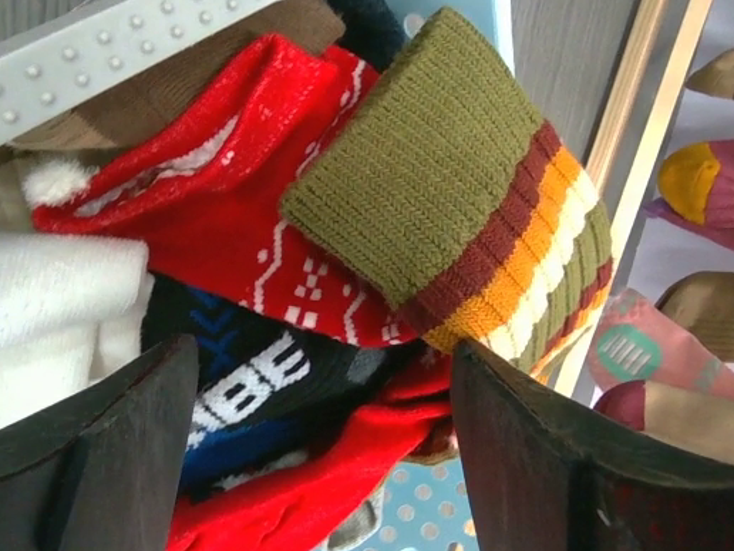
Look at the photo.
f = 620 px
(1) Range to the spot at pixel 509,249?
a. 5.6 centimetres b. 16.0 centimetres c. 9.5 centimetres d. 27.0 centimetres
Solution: b.
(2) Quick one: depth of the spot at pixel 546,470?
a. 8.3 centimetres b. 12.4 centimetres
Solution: a.
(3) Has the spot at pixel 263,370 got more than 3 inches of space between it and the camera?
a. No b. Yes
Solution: b.
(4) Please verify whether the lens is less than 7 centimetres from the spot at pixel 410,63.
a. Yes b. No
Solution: b.
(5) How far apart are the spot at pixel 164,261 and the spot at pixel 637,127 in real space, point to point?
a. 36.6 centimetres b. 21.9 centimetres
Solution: a.
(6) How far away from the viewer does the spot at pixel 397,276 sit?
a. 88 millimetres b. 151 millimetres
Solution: b.
